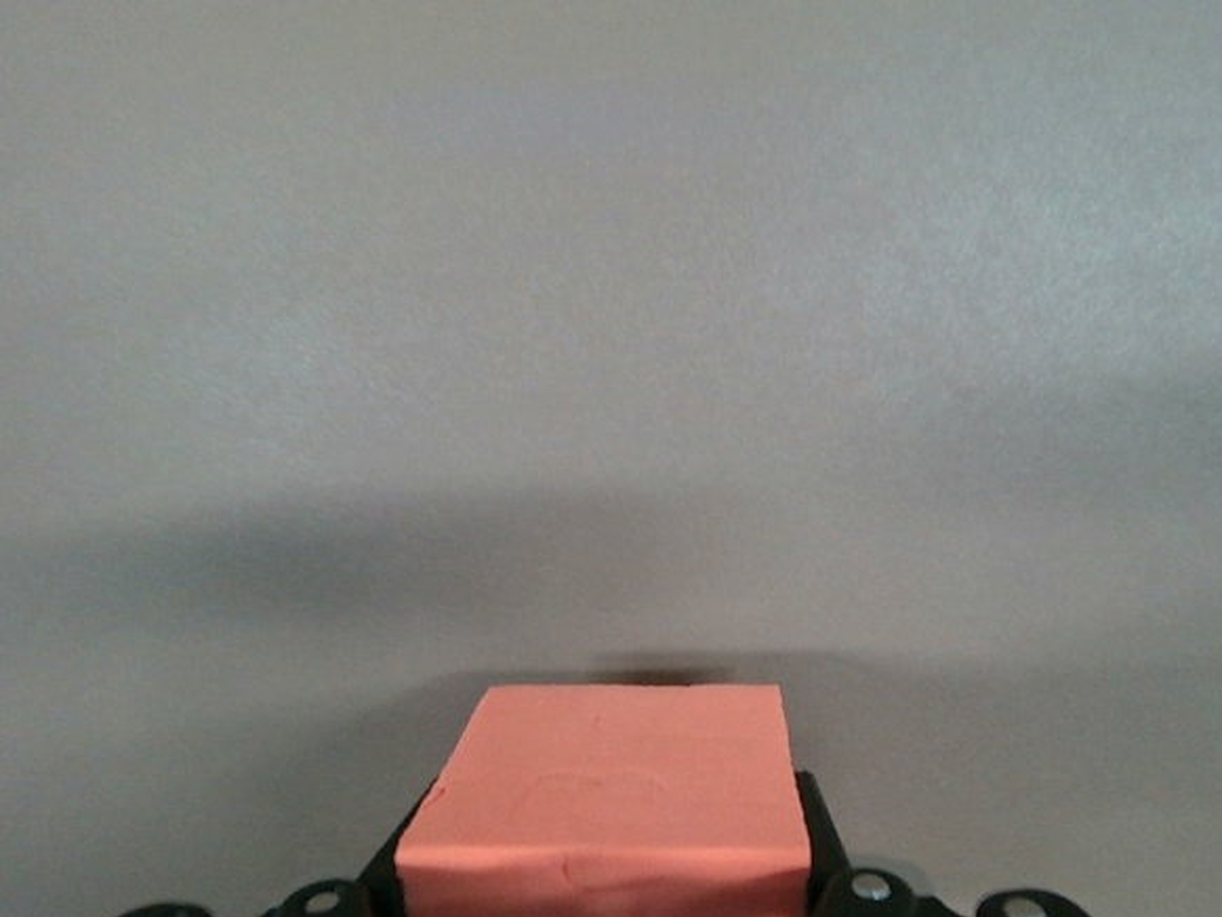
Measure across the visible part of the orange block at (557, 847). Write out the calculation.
Actual span ≈ 6.2 cm
Opposite edges: (398, 847), (808, 847)
Span in pixels = 808 - 398 = 410 px
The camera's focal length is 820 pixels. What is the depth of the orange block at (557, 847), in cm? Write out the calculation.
Distance = focal length · actual span / span in pixels = 820 · 6.2 / 410 = 12.4 cm
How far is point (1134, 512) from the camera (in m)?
0.196
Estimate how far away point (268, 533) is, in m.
0.206
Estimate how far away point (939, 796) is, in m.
0.206
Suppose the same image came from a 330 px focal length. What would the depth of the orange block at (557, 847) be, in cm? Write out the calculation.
Distance = focal length · actual span / span in pixels = 330 · 6.2 / 410 = 5.0 cm
